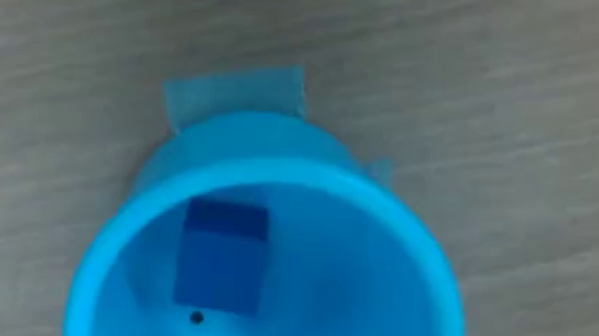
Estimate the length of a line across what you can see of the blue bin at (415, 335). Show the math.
Physical size ~ 9.3 cm
Edges: (73, 281), (455, 281)
Size in pixels = 455 - 73 = 382 px
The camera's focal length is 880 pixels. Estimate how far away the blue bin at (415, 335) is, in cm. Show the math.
Depth = focal length * physical size / size in pixels = 880 * 9.3 / 382 = 21.4 cm
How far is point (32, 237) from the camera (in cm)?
29.5
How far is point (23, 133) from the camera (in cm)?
28.5
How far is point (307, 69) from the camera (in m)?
0.279
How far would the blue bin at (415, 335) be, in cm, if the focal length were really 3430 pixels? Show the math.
Depth = focal length * physical size / size in pixels = 3430 * 9.3 / 382 = 83.5 cm
